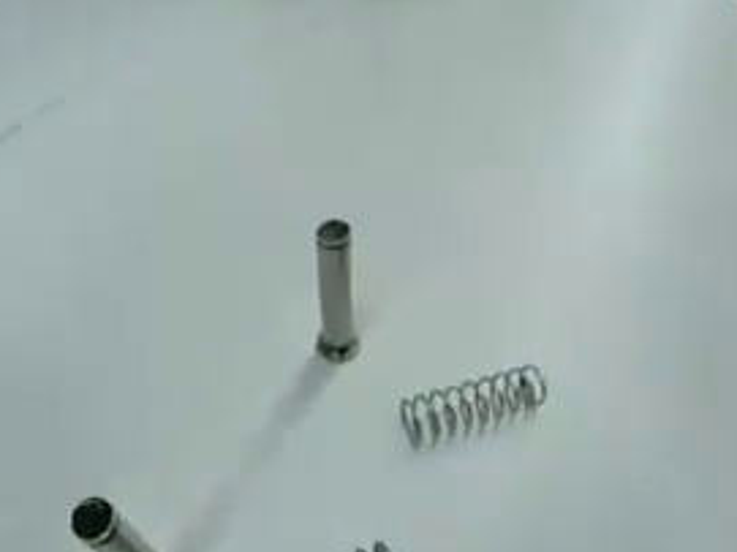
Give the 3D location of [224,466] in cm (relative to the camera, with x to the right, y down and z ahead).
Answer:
(-5.1, 6.4, 18.5)

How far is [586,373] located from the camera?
214mm

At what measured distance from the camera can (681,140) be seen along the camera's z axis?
14.37 inches

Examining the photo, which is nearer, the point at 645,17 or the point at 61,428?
the point at 61,428

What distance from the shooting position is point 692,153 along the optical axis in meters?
0.35

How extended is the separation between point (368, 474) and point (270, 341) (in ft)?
0.23

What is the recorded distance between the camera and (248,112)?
1.203 ft

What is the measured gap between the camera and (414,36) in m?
0.48

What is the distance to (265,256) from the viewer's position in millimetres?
262

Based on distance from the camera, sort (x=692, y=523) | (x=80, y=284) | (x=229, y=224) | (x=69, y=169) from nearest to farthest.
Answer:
(x=692, y=523), (x=80, y=284), (x=229, y=224), (x=69, y=169)

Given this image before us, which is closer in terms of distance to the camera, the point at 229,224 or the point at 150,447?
the point at 150,447

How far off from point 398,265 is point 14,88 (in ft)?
1.37

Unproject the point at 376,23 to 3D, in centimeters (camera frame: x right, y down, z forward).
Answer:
(0.2, -23.8, 50.5)

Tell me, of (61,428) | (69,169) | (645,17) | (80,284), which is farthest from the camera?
(645,17)

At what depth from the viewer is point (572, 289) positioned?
0.25 meters

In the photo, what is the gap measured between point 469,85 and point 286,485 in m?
0.32

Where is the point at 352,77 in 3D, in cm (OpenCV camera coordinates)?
(-1.5, -14.6, 40.7)

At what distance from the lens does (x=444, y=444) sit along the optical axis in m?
0.19

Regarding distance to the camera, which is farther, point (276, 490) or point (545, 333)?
point (545, 333)

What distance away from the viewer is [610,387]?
20.9 cm

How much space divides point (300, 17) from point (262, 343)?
40.1 centimetres

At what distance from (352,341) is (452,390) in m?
0.05

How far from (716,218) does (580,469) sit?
0.20 meters
